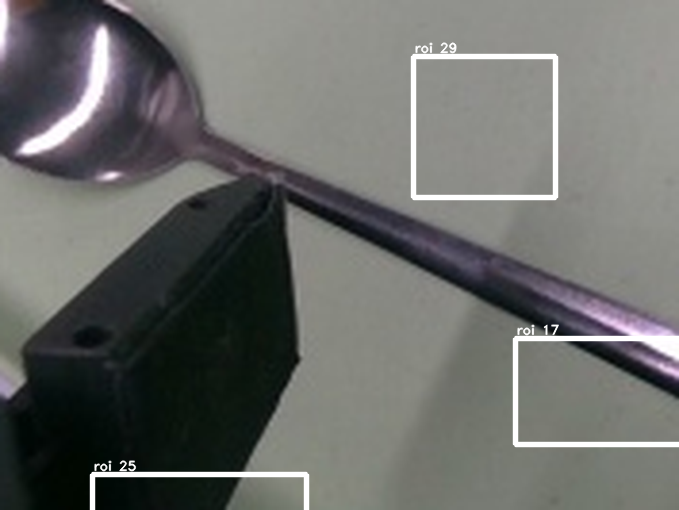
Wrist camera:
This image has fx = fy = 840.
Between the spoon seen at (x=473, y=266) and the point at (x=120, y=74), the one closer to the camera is the spoon seen at (x=473, y=266).
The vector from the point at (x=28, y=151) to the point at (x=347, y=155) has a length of 7 cm.
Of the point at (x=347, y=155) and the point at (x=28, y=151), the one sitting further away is the point at (x=28, y=151).
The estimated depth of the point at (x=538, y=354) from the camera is 12 cm.
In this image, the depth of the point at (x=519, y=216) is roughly 13 cm.
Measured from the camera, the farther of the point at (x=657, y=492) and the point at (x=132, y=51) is the point at (x=132, y=51).
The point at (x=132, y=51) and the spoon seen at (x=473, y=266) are 8 cm apart.
